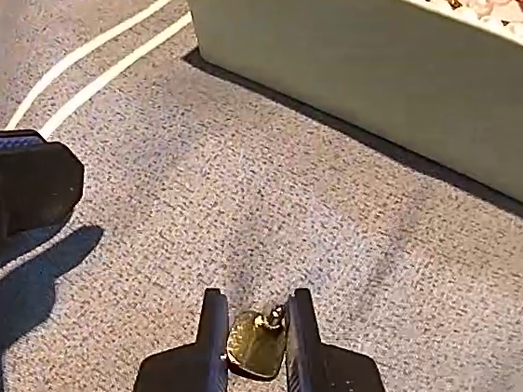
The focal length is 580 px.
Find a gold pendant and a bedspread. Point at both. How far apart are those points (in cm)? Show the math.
Gold pendant: pixel (258, 344), depth ≈ 11.9 cm
Bedspread: pixel (440, 302), depth ≈ 12.3 cm
Difference in the image plane ≈ 4.2 cm
Depth difference = 12.3 - 11.9 = 0.4 cm
Distance = √(difference in the image plane² + depth difference²) = √(4.2² + 0.4²) = 4.2 cm
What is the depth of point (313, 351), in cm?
9.8
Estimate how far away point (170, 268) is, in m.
0.136
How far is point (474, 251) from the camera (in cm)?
12.9
